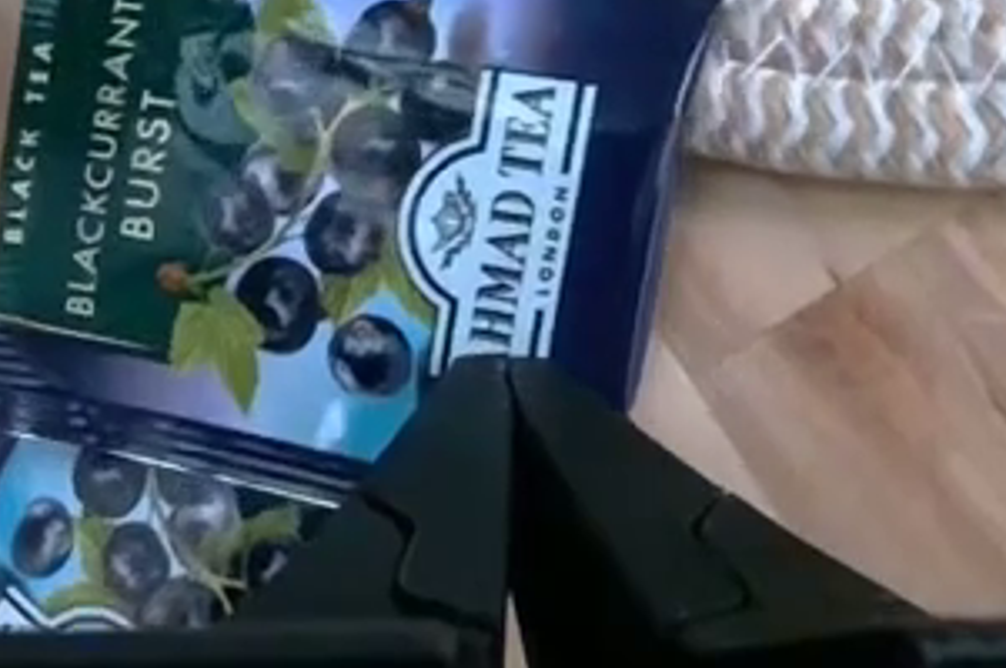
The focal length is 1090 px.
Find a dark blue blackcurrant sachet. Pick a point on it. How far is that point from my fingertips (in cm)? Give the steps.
Where the fingertips would meet: at (524, 399), depth ≈ 10.9 cm
Dark blue blackcurrant sachet: at (345, 105), depth ≈ 11.5 cm
Ahead = object depth - fingertip depth = 11.5 - 10.9 = 0.6 cm
Right of the fingertips ≈ -1.8 cm
Down from the fingertips ≈ -3.0 cm
Straight-line distance = √(ahead² + right² + down²) = √(0.6² + (-1.8)² + (-3.0)²) = 3.5 cm
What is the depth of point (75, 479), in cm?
12.4
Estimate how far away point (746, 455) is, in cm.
10.9
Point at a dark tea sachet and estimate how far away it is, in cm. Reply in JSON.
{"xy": [78, 539], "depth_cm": 12.3}
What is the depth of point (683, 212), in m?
0.116
